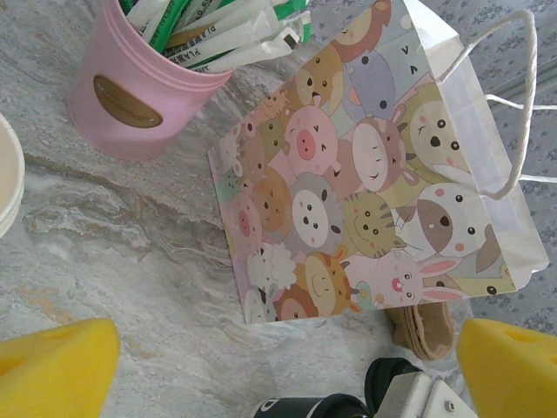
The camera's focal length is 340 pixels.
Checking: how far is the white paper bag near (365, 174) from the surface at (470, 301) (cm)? 65.1
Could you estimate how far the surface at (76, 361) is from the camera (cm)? 7.6
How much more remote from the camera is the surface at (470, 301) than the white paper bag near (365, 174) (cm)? 49.5
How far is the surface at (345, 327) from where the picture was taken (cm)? 48.1
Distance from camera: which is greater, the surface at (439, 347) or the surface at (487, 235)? surface at (439, 347)
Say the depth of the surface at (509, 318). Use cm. 74.9
